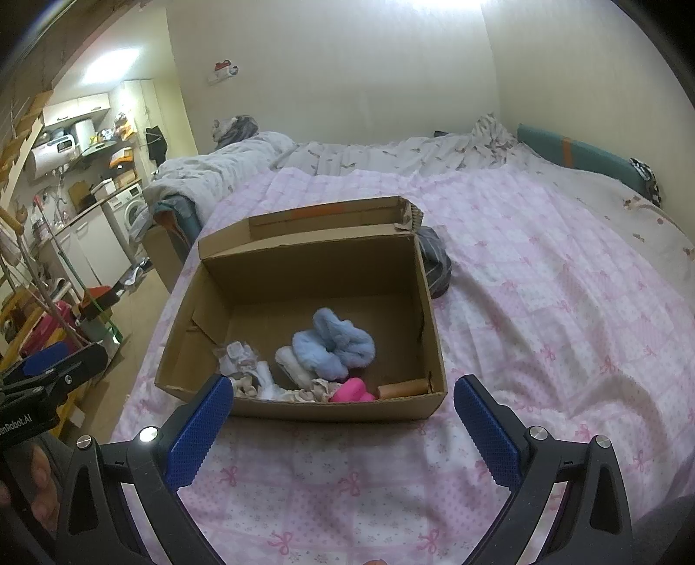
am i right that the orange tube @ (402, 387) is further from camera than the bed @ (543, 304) No
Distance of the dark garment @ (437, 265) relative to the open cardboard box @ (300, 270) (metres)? 0.184 m
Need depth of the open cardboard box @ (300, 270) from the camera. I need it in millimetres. 333 mm
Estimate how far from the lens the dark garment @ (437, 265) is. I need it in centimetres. 35.0 cm
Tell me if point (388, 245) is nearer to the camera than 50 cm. Yes
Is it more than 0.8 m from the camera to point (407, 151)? Yes
